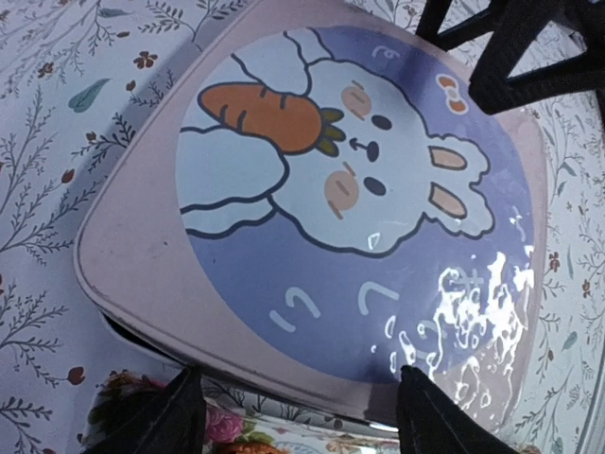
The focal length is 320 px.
larger camera distance the spot at pixel 410,176 or the spot at pixel 74,43 - the spot at pixel 74,43
larger camera distance the spot at pixel 471,410 or the spot at pixel 490,255 - the spot at pixel 490,255
larger camera distance the spot at pixel 453,357 or the spot at pixel 499,168 - the spot at pixel 499,168
the spot at pixel 368,78 z-depth - 13.1 cm
point-to-point distance the spot at pixel 74,43–the spot at pixel 471,410 - 32.1 cm
point-to-point distance the spot at pixel 410,176–the spot at pixel 490,255 - 4.8 cm
